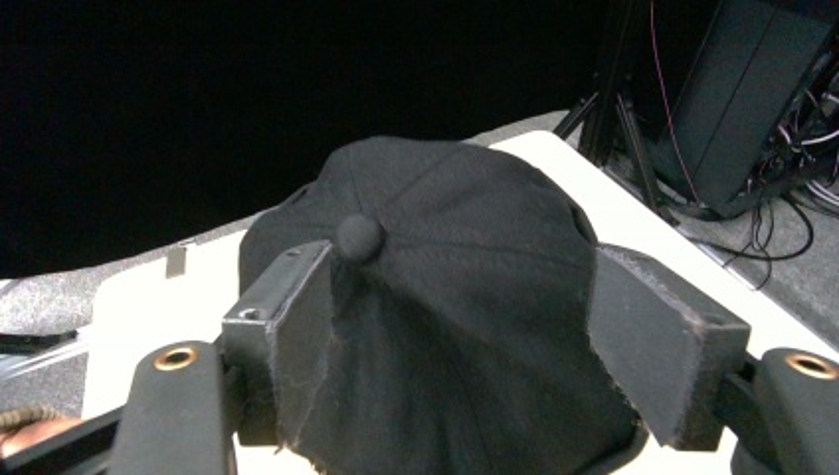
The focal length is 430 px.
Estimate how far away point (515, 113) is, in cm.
136.1
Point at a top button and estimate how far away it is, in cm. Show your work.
Pixel: (359, 238)
Opposite edges: (338, 232), (381, 246)
Span in the image = √((381 − 338)² + (246 − 232)²) = 45 px
Real span ≈ 1.5 cm
Distance from the camera = focal length × real span / span in the image = 430 × 1.5 / 45 = 14.3 cm
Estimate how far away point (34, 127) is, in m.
0.876
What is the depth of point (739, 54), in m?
1.074
